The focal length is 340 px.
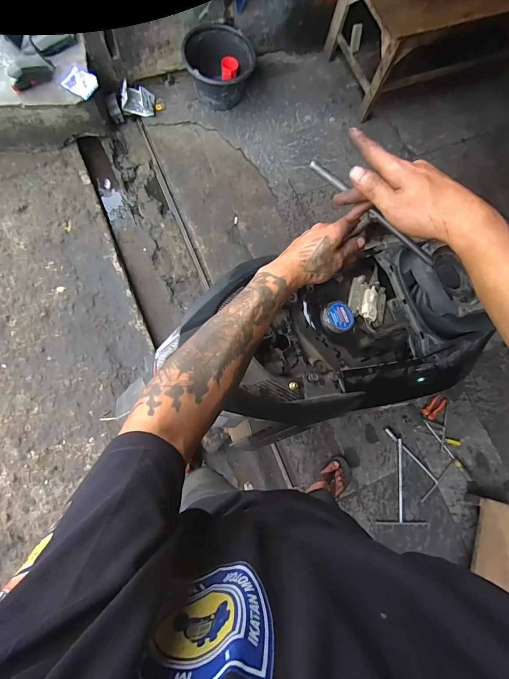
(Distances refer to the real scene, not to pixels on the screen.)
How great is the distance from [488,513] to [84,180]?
1.99 m

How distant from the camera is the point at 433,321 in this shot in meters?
0.66

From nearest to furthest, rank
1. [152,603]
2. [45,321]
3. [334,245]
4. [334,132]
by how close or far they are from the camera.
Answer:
1. [152,603]
2. [334,245]
3. [45,321]
4. [334,132]

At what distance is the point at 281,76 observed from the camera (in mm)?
1625

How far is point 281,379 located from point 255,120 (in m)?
1.45

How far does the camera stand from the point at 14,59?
1.25 m

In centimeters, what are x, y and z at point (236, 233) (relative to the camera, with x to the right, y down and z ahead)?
(-7.6, -44.3, 143.6)

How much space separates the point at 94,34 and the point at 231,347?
1638mm

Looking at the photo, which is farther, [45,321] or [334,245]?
[45,321]

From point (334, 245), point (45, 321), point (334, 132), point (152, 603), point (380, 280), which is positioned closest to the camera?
point (152, 603)

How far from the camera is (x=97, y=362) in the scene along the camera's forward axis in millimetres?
1297

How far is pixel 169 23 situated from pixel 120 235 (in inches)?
33.01

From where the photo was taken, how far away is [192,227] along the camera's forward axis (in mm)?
1428

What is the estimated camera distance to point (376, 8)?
4.111 feet

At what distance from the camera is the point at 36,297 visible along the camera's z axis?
1334 mm

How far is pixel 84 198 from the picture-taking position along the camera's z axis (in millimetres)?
1411

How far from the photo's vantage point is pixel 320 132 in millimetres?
1570

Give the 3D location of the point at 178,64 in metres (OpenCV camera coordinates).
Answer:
(-0.330, -1.194, 1.486)

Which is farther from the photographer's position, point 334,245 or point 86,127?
point 86,127

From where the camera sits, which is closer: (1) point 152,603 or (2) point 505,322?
(1) point 152,603

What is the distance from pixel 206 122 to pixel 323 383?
4.808ft

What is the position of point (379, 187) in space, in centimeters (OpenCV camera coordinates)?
(11.8, -14.4, 32.4)

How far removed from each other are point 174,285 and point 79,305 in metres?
0.38
